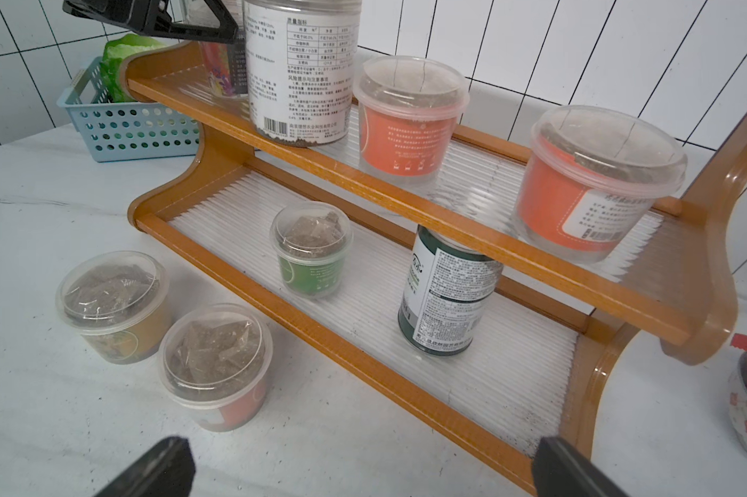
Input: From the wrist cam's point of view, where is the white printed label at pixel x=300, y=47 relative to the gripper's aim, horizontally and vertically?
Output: 46 millimeters to the left, then 96 millimeters up.
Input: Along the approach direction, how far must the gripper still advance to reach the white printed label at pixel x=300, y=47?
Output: 210 millimeters.
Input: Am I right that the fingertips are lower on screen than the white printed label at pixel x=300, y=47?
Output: Yes.
